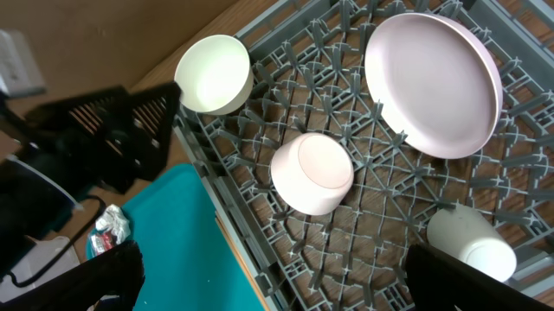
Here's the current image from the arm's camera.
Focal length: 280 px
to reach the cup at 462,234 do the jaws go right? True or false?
true

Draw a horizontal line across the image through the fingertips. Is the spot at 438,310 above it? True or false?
false

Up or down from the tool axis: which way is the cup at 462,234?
down

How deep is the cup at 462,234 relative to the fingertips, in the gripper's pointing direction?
19.1 cm

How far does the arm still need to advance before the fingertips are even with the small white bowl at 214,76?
35.6 cm

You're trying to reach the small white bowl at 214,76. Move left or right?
left

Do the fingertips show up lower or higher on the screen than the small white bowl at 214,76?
lower

